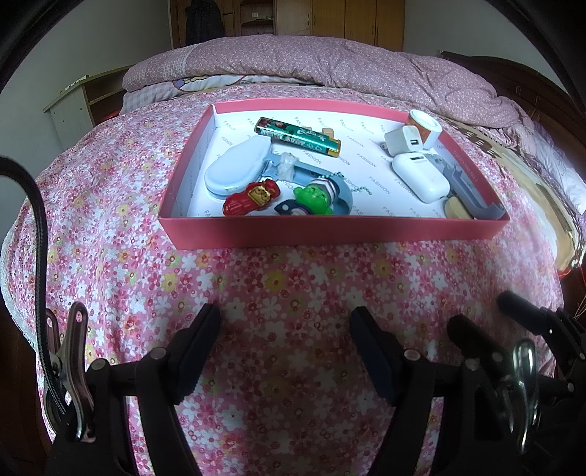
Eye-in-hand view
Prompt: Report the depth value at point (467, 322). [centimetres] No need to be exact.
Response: Roughly 10 centimetres.

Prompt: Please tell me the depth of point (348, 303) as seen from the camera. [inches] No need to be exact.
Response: Somewhere near 5 inches.

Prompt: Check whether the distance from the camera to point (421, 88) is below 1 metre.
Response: yep

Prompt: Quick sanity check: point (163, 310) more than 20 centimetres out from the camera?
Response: nope

